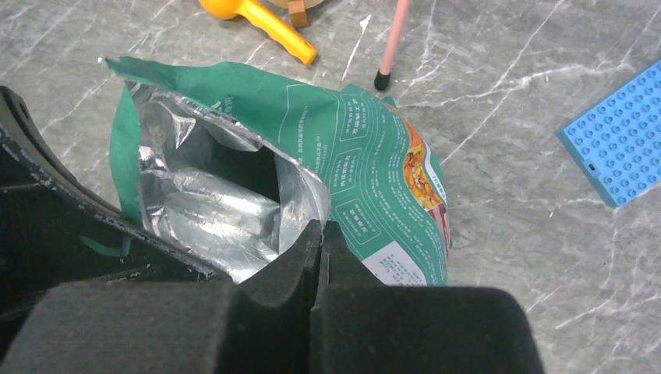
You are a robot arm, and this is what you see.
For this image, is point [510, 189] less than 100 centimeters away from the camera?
Yes.
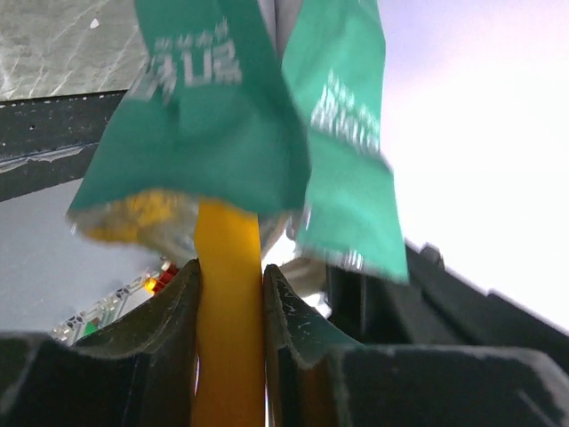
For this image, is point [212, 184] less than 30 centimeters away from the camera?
Yes.
